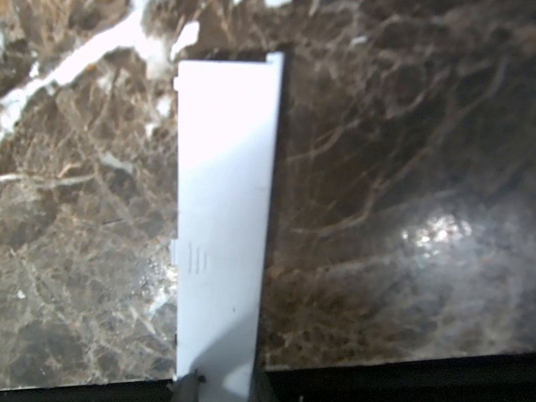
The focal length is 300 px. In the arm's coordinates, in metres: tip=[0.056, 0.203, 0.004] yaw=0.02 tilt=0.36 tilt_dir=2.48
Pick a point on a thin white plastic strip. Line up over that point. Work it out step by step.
Thin white plastic strip: pixel (229, 93)
Going straight down, the gripper lands at: (225, 376)
Error right in the picture ≈ 0.000 m
Error up in the picture ≈ 0.079 m
Picture right, in the arm's axes = (cos(yaw), sin(yaw)) = (cos(0.02), sin(0.02)) = (1.000, 0.020)
Picture up, in the arm's axes = (-sin(yaw), cos(yaw)) = (-0.020, 1.000)
Move = error right · picture right + error up · picture up = 0.000 · (1.000, 0.020) + 0.079 · (-0.020, 1.000) = (-0.002, 0.079) m
Goal = tip + move = (0.056, 0.203) + (-0.002, 0.079) = (0.054, 0.282) m
Distance to move = √((-0.002)² + 0.079²) = 0.079 m
Lined up before moving (within 0.02 m)? 0.079 ≥ 0.02, so no
